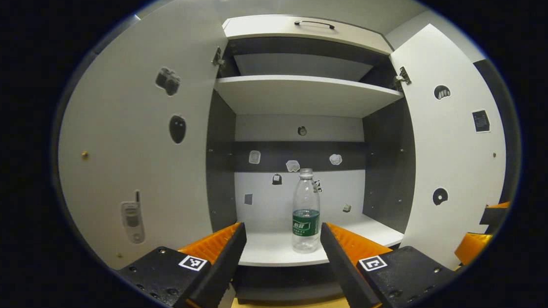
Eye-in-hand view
which of the spot at pixel <342, 173> and the spot at pixel <297, 261> does the camera see from farther away
Answer: the spot at pixel <342, 173>
Compute the depth of the spot at pixel <216, 251> in camera coordinates. Report lengths in metres.
Answer: around 0.087 meters
Is it the spot at pixel <345, 268> or the spot at pixel <217, 236> that's closer to the camera?
Answer: the spot at pixel <345, 268>
